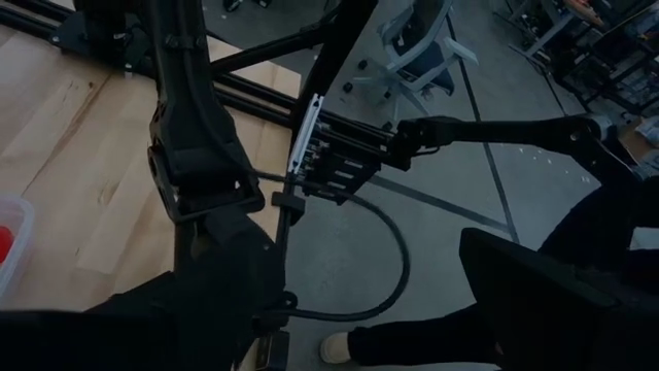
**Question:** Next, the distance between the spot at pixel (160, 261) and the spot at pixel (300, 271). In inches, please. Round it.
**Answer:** roughly 40 inches

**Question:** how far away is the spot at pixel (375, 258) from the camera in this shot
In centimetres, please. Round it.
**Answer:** roughly 165 centimetres

